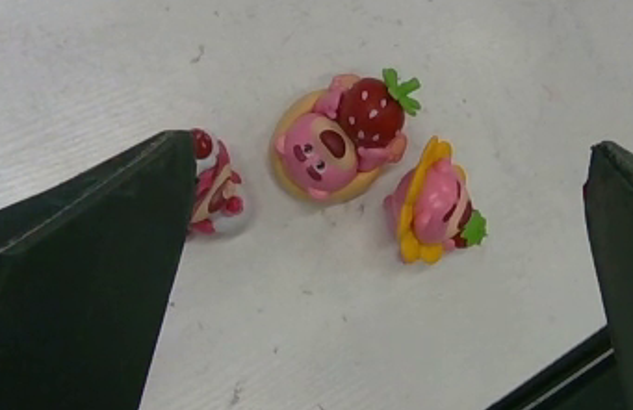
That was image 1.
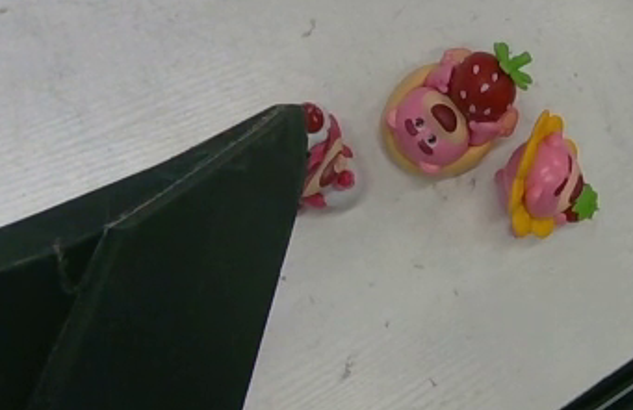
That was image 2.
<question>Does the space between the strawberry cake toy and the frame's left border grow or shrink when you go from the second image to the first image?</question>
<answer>shrink</answer>
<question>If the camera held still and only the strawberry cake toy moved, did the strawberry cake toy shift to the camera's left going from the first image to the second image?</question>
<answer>no</answer>
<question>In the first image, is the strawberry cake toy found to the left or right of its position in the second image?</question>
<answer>left</answer>
